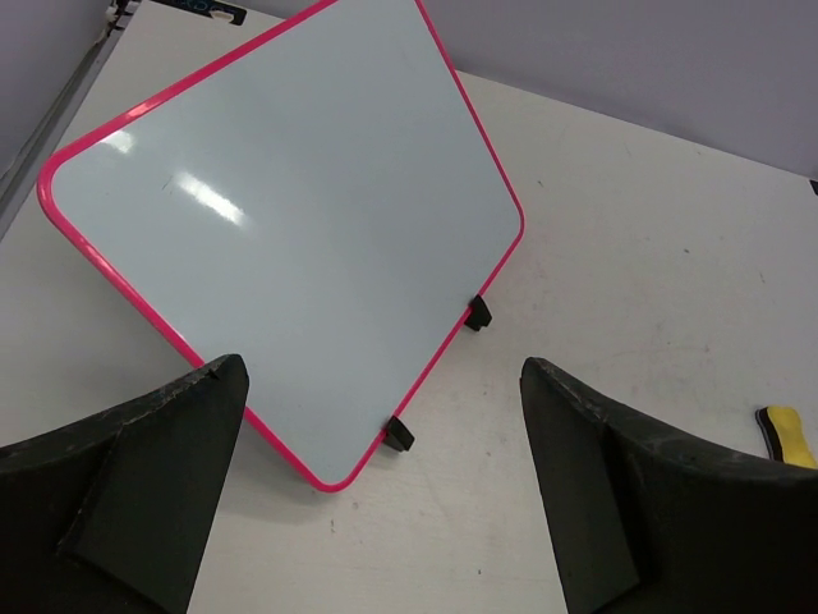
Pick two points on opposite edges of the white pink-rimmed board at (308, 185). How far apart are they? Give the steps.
Real size ≈ 28.1 cm
Edge pixels: (196, 72), (454, 333)
Size in the image = √((454 - 196)² + (333 - 72)²) = 367 px
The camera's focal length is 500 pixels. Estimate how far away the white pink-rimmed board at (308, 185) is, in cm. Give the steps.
Distance from the camera = focal length · real size / size in the image = 500 · 28.1 / 367 = 38.3 cm
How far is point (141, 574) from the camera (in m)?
0.093
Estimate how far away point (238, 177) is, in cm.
32.0
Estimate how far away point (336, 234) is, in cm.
37.8
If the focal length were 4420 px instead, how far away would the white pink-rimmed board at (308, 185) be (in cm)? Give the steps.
Distance from the camera = focal length · real size / size in the image = 4420 · 28.1 / 367 = 338.4 cm
